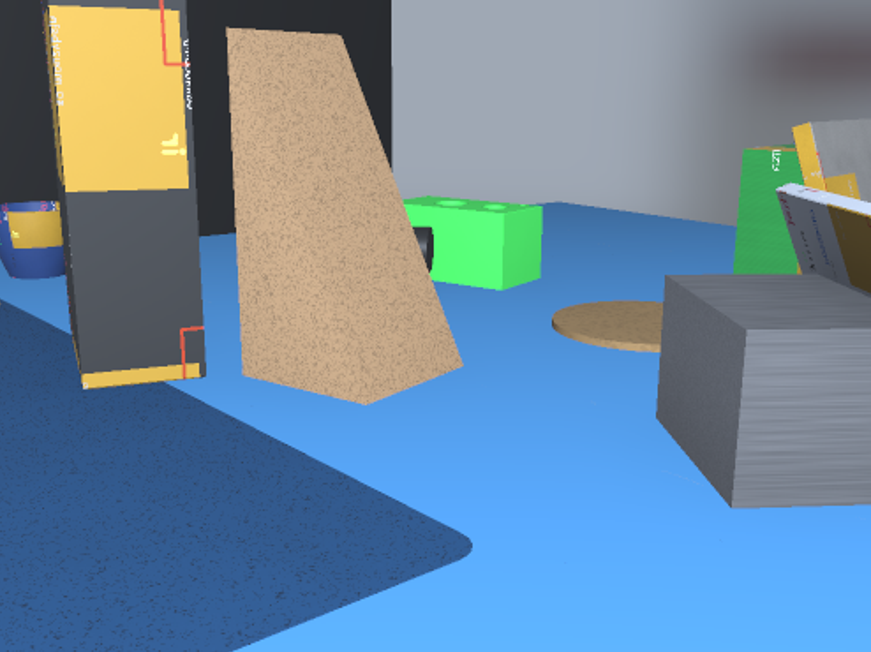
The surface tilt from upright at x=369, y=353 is 26°.
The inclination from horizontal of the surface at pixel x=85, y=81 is 90°.
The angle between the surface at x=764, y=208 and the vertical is 0°.
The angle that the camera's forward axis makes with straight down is 76°.
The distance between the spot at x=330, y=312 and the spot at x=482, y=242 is 246 mm.
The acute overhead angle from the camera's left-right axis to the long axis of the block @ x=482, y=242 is 35°.
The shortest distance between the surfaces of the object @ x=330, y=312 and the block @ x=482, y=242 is 161 mm.
